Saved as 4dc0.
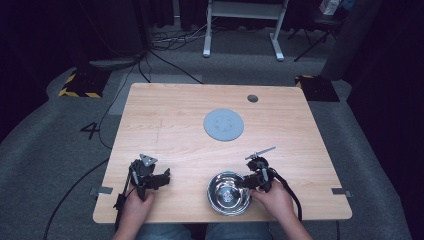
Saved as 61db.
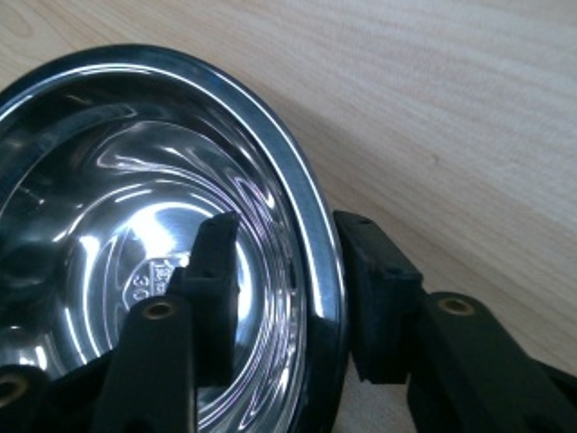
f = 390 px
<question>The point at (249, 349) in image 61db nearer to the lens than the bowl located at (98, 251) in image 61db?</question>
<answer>yes</answer>
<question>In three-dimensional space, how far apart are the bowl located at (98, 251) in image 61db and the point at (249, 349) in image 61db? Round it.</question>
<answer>Around 7 centimetres.</answer>
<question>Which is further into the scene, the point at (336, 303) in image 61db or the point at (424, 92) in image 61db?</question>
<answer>The point at (424, 92) in image 61db, I'd say.</answer>
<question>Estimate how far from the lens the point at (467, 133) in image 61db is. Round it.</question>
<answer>It's about 12 centimetres away.</answer>
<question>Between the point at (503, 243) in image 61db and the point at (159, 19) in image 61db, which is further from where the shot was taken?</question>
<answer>The point at (159, 19) in image 61db, it's more distant.</answer>
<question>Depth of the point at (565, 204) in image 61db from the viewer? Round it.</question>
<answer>Somewhere near 11 centimetres.</answer>
